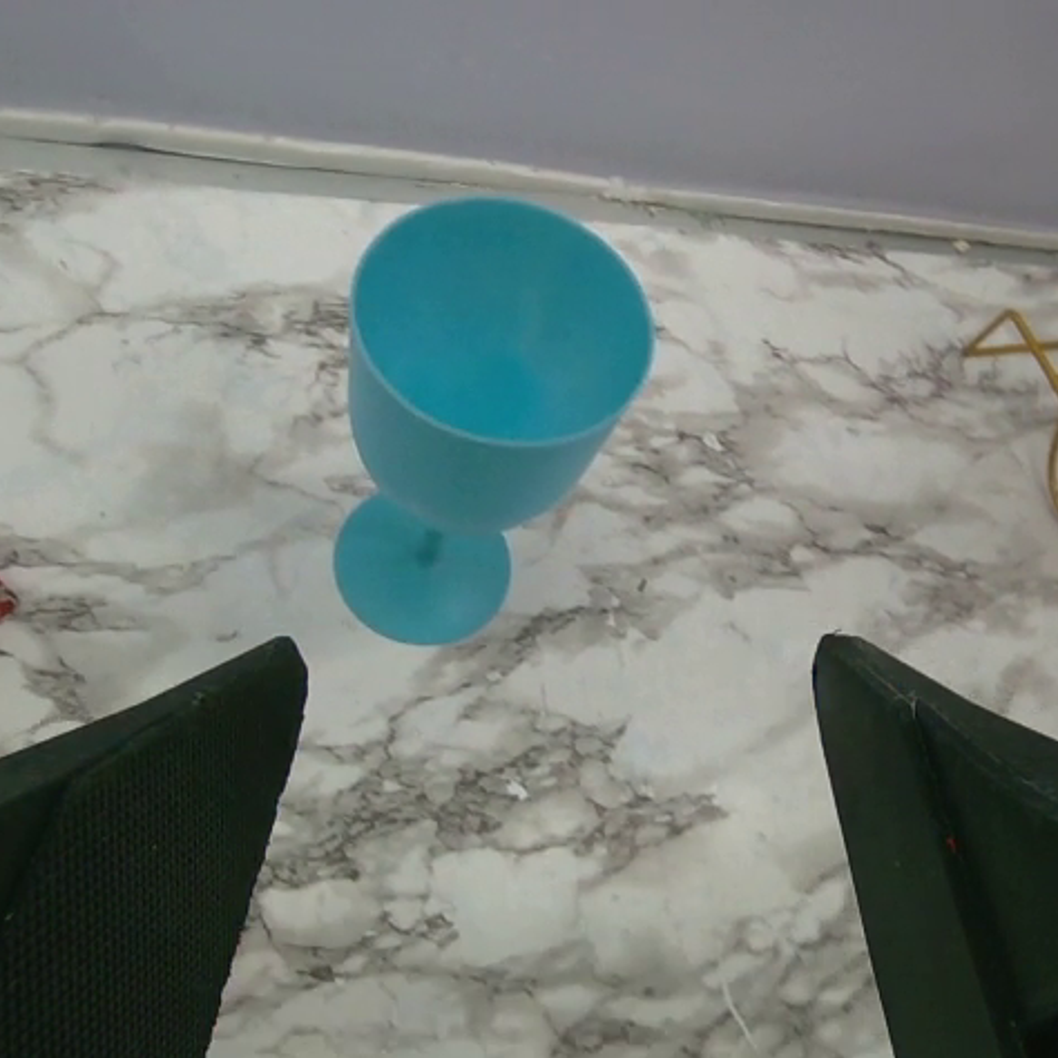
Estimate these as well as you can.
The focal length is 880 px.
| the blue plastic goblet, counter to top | 0.165 metres |
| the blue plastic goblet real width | 0.072 metres |
